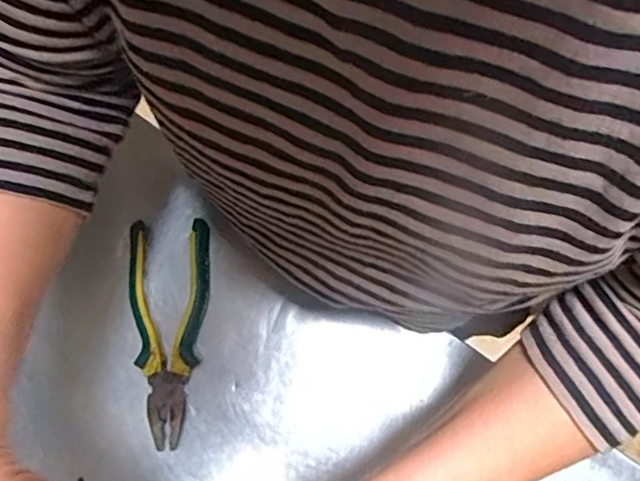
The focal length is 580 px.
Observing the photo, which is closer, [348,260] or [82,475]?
[348,260]

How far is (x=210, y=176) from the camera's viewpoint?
33.0cm

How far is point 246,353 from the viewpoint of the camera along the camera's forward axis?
52.3 centimetres

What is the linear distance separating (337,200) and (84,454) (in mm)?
378

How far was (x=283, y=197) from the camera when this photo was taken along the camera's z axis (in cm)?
30.4

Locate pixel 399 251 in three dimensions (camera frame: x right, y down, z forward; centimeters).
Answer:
(4.0, 0.6, 29.3)

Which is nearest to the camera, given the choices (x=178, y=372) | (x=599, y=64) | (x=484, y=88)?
(x=599, y=64)

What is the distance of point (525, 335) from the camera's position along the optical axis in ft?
1.158

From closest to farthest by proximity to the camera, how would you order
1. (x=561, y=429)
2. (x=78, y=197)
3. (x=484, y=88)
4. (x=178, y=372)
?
(x=484, y=88) < (x=561, y=429) < (x=78, y=197) < (x=178, y=372)

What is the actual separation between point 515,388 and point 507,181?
0.139m

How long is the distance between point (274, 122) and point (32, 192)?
0.496 feet

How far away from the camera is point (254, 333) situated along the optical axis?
0.527m

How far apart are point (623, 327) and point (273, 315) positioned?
11.97 inches

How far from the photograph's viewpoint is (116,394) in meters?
0.521

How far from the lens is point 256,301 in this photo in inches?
20.93

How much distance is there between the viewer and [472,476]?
307mm

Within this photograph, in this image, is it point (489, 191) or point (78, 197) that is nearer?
point (489, 191)

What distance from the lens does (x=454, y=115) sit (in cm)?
22.7

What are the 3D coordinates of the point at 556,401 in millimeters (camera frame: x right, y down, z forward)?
(126, 86, 307)

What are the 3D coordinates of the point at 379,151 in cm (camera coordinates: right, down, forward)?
(2.5, -3.8, 24.7)

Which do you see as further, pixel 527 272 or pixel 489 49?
pixel 527 272

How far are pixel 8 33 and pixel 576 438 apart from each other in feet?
1.181

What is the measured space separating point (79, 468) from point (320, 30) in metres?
0.452
